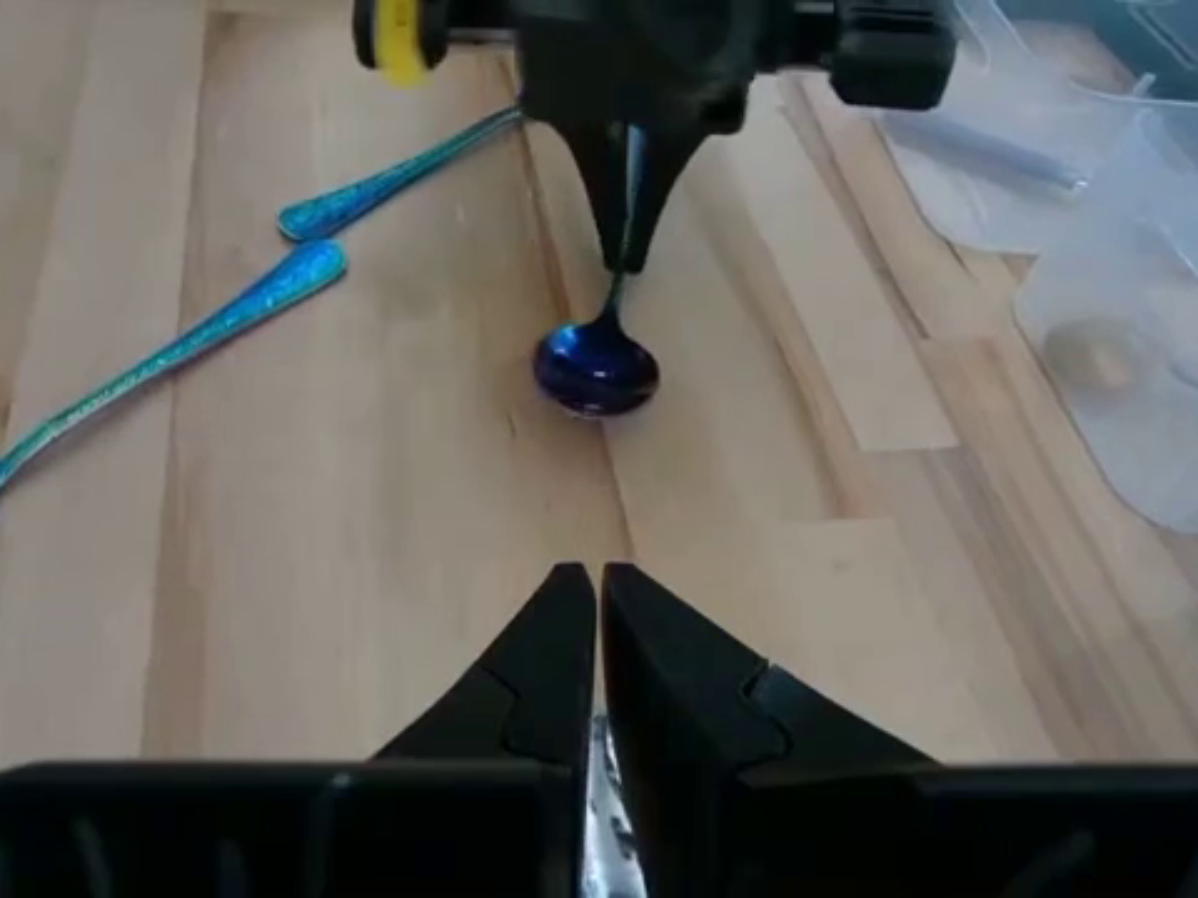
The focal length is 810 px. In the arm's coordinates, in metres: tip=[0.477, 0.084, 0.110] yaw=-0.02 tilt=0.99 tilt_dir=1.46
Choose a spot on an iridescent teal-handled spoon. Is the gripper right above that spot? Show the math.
Iridescent teal-handled spoon: at (315, 220)
Where the gripper would land: (506, 800)
Offset right in the image ≈ -0.077 m
Offset up in the image ≈ 0.200 m
Image right, in the arm's axes = (cos(yaw), sin(yaw)) = (cos(-0.02), sin(-0.02)) = (1.000, -0.020)
Image up, in the arm's axes = (-sin(yaw), cos(yaw)) = (0.020, 1.000)
Move = offset right · image right + offset up · image up = -0.077 · (1.000, -0.020) + 0.200 · (0.020, 1.000) = (-0.073, 0.202) m
Goal = tip + move = (0.477, 0.084) + (-0.073, 0.202) = (0.404, 0.286) m
Length of the move = √((-0.073)² + 0.202²) = 0.215 m
Lined up (within 0.02 m)? 0.215 ≥ 0.02, so no
